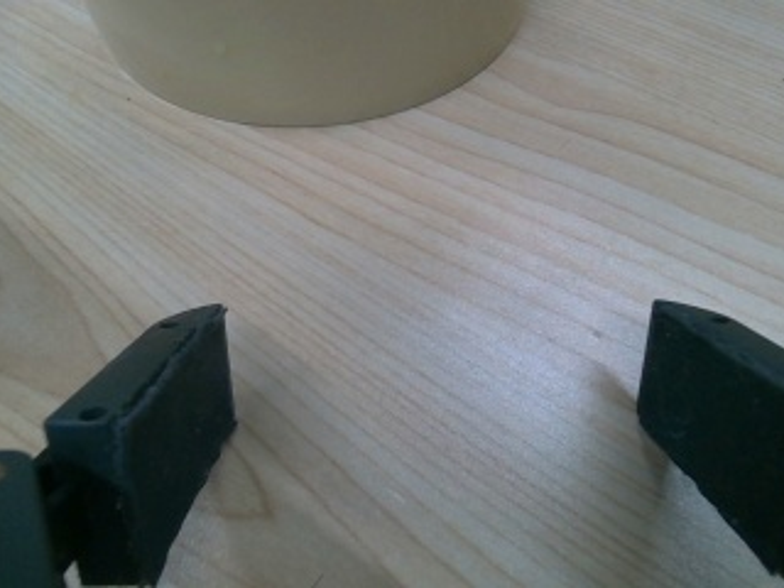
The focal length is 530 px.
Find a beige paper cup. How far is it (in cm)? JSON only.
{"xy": [260, 62], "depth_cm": 11.9}
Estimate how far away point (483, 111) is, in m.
0.139
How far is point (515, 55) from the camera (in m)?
0.150
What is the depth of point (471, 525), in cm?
9.1
